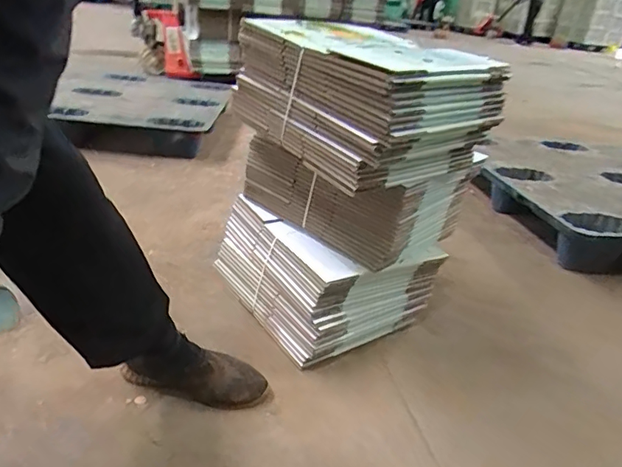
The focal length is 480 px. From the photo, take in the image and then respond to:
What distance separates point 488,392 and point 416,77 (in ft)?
2.163

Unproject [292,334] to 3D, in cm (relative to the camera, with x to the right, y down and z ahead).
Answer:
(-3.7, 20.5, 98.8)

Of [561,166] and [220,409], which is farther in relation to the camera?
[561,166]

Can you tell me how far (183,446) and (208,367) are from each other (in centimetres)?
13.4

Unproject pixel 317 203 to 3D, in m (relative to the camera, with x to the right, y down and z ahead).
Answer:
(0.013, -0.062, 1.010)

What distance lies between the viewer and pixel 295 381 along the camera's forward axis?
955 mm

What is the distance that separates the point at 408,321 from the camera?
3.701ft

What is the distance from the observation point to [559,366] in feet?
3.832

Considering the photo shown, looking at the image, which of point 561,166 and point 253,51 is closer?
point 253,51

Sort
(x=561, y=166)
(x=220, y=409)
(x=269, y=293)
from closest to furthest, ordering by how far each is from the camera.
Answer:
(x=220, y=409)
(x=269, y=293)
(x=561, y=166)

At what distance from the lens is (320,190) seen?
3.259ft

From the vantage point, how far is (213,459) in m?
0.790

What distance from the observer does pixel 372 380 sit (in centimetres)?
96.1

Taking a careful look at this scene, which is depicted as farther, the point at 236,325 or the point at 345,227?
the point at 236,325

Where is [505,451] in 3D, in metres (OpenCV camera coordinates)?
(0.345, 0.386, 0.858)

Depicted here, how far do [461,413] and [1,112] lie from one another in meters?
0.887

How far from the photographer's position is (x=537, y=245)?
1618 mm

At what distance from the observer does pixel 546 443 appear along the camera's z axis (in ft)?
2.870

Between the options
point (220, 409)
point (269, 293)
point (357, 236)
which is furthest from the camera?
point (269, 293)

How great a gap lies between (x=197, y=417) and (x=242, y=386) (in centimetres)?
9.3

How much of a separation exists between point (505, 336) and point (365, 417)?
0.500 m

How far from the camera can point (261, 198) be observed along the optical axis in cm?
111.9

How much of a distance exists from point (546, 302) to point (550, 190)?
0.576m
